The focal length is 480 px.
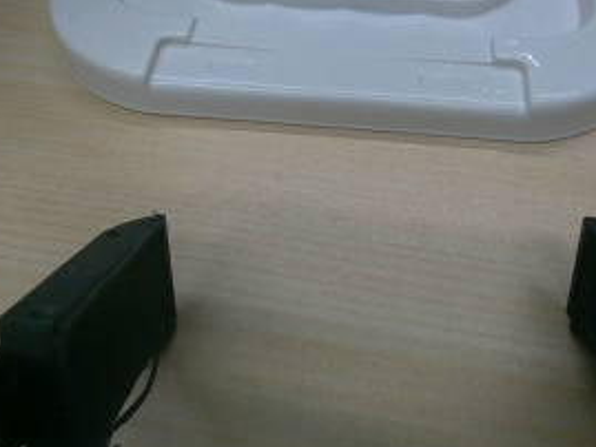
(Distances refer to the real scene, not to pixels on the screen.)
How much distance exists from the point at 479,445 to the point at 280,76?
9.4 centimetres

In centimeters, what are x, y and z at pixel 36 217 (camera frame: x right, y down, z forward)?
(-6.3, -0.1, 12.1)

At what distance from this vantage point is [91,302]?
64 mm

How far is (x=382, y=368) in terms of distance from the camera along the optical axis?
99mm

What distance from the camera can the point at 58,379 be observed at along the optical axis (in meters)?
0.059

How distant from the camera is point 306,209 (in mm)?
117

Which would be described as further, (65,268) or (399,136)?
(399,136)

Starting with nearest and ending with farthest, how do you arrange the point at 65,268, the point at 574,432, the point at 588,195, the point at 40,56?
the point at 65,268
the point at 574,432
the point at 588,195
the point at 40,56

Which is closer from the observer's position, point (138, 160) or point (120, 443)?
point (120, 443)

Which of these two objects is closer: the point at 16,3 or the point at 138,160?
the point at 138,160

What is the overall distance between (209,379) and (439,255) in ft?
0.187

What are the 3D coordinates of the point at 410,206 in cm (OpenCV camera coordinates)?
(2.8, -0.4, 11.6)

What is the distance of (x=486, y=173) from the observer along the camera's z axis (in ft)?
0.388

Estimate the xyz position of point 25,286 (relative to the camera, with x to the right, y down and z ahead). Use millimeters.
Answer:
(-61, 14, 113)

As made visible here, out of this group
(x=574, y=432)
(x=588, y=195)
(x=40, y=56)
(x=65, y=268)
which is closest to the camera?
(x=65, y=268)

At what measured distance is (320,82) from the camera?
119 mm

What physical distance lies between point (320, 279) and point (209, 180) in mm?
39

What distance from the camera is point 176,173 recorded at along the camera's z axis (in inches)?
4.90

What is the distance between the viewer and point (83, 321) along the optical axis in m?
0.062

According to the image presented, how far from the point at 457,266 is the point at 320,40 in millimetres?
72

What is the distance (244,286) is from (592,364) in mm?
75

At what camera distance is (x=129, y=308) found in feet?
0.242

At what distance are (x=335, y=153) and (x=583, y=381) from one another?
7.5 cm
